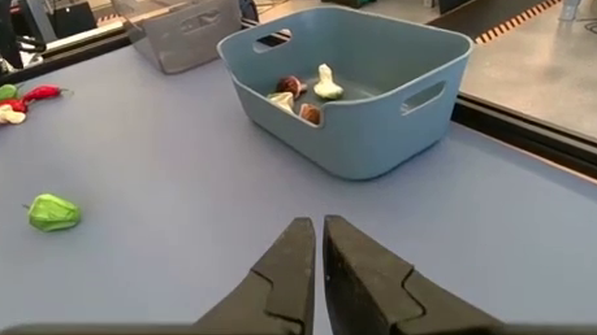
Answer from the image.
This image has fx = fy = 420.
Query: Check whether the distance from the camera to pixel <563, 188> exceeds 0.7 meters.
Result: nope
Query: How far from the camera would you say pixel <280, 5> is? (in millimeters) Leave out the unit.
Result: 4180
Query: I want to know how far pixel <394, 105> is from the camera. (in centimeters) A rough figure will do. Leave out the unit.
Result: 30
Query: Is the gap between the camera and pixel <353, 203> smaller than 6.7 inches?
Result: nope
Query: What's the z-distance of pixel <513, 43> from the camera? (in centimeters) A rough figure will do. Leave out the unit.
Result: 292
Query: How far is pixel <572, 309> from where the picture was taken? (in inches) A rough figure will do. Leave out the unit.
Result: 9
